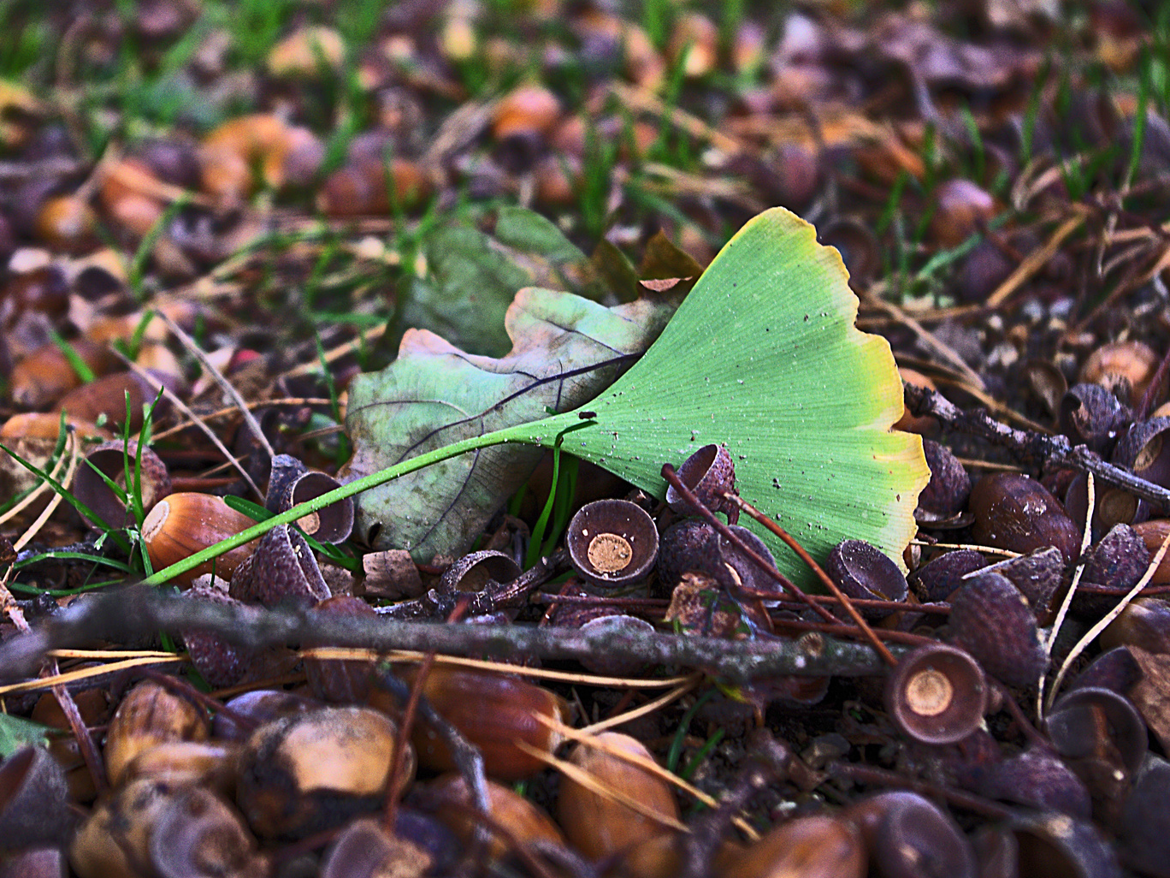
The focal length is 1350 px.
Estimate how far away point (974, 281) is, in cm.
27.0
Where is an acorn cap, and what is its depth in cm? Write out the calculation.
Location: (997, 630)
Opposite edges: (966, 582), (1033, 683)
Span in pixels = √((1033 − 966)² + (683 − 582)²) = 121 px
Actual span ≈ 1.5 cm
Depth = focal length × actual span ÷ span in pixels = 1350 × 1.5 ÷ 121 = 16.7 cm
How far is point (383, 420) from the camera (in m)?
0.210
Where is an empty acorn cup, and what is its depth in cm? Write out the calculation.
Location: (936, 694)
Opposite edges: (886, 685), (984, 701)
Span in pixels = √((984 − 886)² + (701 − 685)²) = 99 px
Actual span ≈ 1.2 cm
Depth = focal length × actual span ÷ span in pixels = 1350 × 1.2 ÷ 99 = 16.4 cm
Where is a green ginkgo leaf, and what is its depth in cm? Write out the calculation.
Location: (739, 398)
Opposite edges: (159, 577), (895, 376)
Span in pixels = √((895 − 159)² + (577 − 376)²) = 763 px
Actual span ≈ 11.1 cm
Depth = focal length × actual span ÷ span in pixels = 1350 × 11.1 ÷ 763 = 19.6 cm
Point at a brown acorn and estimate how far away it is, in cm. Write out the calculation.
Location: (485, 719)
Opposite edges: (372, 701), (562, 736)
Span in pixels = √((562 − 372)² + (736 − 701)²) = 193 px
Actual span ≈ 2.4 cm
Depth = focal length × actual span ÷ span in pixels = 1350 × 2.4 ÷ 193 = 16.8 cm
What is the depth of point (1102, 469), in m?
0.203
